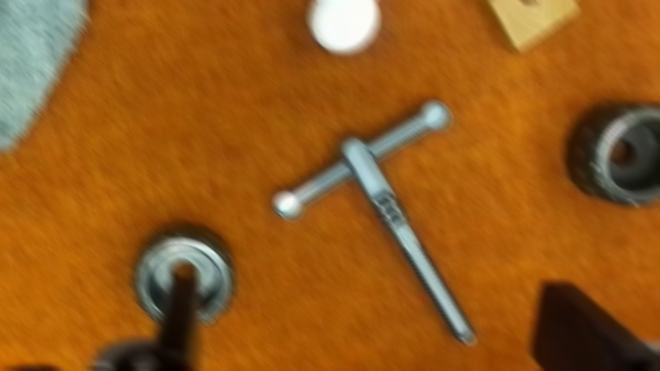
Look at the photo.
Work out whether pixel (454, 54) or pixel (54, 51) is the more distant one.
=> pixel (454, 54)
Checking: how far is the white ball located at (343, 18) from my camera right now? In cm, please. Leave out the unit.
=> 33.6
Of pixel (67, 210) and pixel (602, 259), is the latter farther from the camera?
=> yes
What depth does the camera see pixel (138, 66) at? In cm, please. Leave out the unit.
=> 34.6
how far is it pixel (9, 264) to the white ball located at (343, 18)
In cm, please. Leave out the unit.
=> 23.9
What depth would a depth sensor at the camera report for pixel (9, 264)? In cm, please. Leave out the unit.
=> 34.9
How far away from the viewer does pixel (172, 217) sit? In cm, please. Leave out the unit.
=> 36.1
